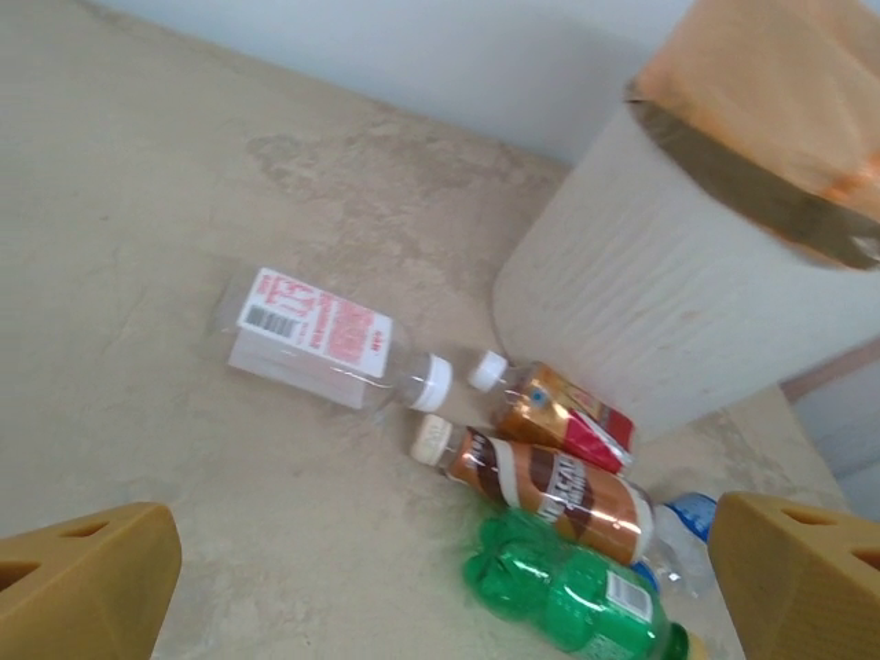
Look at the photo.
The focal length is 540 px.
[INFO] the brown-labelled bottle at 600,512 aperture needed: 4 cm.
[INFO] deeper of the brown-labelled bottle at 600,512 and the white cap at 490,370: The white cap.
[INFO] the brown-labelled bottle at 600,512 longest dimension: 17 cm.
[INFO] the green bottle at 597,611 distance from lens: 30 cm.
